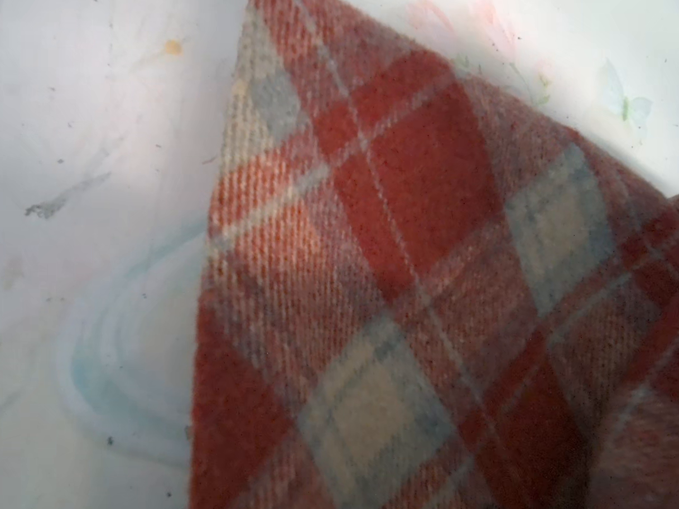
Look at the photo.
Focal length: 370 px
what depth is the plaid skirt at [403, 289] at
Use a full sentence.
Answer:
From the viewpoint of this photo, the plaid skirt at [403, 289] is 4.3 in away.
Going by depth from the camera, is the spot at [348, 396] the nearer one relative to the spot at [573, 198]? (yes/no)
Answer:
yes
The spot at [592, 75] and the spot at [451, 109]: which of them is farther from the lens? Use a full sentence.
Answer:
Ranking the spot at [592, 75] and the spot at [451, 109] by depth, the farther comes out as the spot at [592, 75].
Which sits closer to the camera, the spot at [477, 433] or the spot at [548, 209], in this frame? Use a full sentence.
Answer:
Depth-wise, of the spot at [477, 433] and the spot at [548, 209], the nearer is the spot at [477, 433].
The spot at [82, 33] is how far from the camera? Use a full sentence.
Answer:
The distance between the lens and the spot at [82, 33] is 4.4 in.
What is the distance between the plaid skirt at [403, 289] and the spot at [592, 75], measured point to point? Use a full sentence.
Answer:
The vector from the plaid skirt at [403, 289] to the spot at [592, 75] has a length of 7.2 in.
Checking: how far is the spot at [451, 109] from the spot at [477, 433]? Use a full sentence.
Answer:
Going straight from the spot at [451, 109] to the spot at [477, 433] covers 3.7 in.
